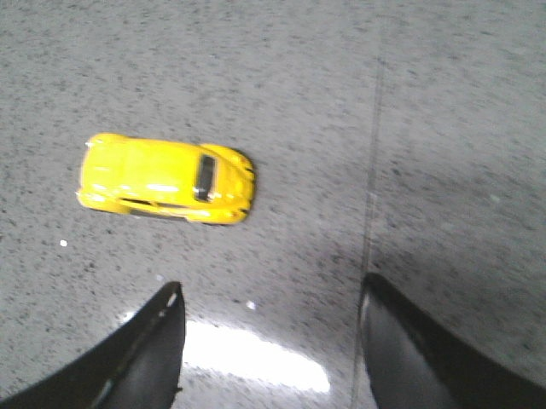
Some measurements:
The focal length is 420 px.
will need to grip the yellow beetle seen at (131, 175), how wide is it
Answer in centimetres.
4.4 centimetres

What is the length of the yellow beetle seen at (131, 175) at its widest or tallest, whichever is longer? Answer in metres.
0.103 metres

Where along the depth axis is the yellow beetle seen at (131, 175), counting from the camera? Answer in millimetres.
239 millimetres

